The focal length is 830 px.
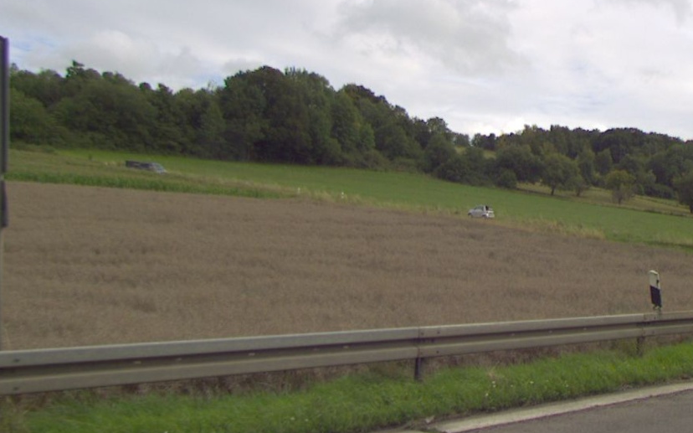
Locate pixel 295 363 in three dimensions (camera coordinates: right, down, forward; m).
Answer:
(-0.44, 1.27, 7.49)

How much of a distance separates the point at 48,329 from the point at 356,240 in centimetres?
3183

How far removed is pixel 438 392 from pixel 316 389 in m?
1.18

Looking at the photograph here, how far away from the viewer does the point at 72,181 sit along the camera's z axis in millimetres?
74572

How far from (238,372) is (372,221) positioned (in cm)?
5517

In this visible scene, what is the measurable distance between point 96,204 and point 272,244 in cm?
1944

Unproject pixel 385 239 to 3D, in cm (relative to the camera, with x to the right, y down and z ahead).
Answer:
(248, 135, 5123)

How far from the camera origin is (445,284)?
32.2 m

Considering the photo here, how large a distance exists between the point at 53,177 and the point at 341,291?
175ft

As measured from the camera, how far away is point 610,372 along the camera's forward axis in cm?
944

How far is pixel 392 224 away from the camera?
6280 centimetres

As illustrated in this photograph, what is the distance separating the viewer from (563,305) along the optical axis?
2699 cm

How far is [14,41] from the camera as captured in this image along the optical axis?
6173 millimetres

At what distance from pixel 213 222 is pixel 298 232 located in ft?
16.4

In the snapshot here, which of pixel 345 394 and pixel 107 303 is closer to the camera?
pixel 345 394

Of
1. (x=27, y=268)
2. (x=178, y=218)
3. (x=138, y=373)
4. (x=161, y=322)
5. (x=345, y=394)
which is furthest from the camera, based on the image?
(x=178, y=218)

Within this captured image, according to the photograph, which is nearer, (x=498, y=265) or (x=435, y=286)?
(x=435, y=286)

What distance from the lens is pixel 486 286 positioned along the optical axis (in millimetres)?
30517

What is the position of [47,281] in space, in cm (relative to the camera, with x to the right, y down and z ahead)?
(-821, 179, 2442)

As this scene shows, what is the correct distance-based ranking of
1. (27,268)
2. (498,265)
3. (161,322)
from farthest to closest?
(498,265) > (27,268) > (161,322)

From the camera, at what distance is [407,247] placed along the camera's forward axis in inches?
1817

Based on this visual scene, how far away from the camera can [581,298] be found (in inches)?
1151

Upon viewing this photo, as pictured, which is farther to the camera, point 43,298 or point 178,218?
point 178,218
